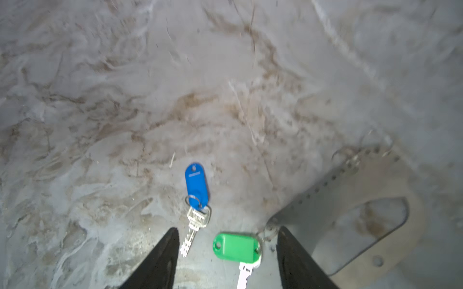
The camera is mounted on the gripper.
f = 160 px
Operator: Which way along the left-right axis of the frame is the green tag @ (x=238, y=248) from the hand? Format: JSON
Robot: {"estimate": "right"}
Operator: As seen in the frame, should the blue tag @ (x=196, y=187) be carried up or down to reach the green tag @ (x=238, y=248)? Format: JSON
Robot: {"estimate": "down"}
Operator: In the camera view, which horizontal direction from the blue tag @ (x=196, y=187) is the gripper in? Format: JSON
Robot: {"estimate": "right"}
